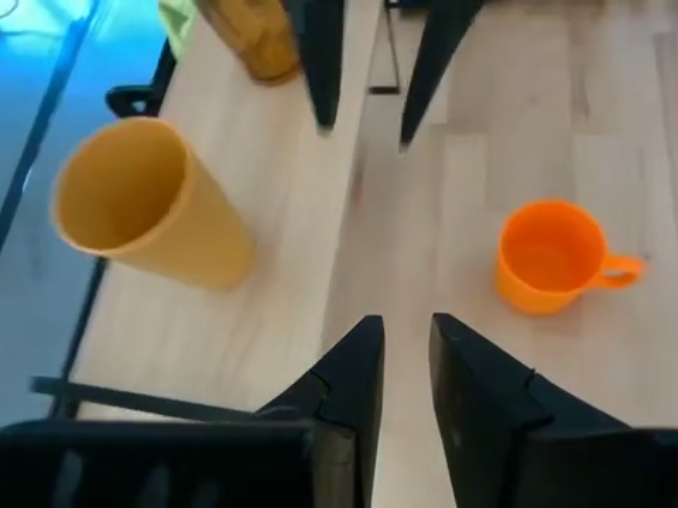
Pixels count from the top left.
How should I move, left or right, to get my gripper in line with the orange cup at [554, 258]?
right

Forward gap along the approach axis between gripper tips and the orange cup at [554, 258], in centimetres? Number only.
32.8

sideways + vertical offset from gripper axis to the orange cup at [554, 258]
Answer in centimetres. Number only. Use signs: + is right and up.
(17.5, -9.9)

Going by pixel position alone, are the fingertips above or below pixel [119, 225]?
below

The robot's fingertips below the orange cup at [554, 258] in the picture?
yes

